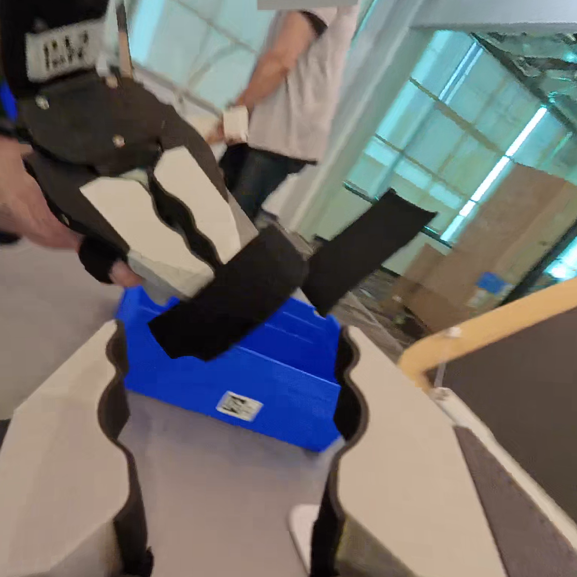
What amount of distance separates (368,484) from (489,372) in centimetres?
32.0

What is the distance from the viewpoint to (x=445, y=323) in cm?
392.5

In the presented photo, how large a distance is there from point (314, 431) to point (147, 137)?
0.357 m

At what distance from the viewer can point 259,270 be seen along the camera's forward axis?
0.190 m

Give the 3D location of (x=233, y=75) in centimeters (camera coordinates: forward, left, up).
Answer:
(503.3, 65.5, 223.8)

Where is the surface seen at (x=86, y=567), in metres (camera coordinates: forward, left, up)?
(0.054, 0.031, -0.043)

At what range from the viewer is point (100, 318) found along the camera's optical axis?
49.0 centimetres

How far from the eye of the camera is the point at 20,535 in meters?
0.055

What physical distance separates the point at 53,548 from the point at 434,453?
0.232 ft

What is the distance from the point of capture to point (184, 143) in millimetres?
239

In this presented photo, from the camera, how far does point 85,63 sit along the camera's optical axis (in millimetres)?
231

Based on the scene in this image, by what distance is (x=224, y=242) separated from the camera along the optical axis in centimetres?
21.4

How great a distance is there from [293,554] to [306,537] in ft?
0.082

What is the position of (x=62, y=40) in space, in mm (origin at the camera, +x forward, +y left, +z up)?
(204, 105, 111)

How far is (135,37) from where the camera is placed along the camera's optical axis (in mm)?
4564

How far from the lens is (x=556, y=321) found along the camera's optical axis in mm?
388
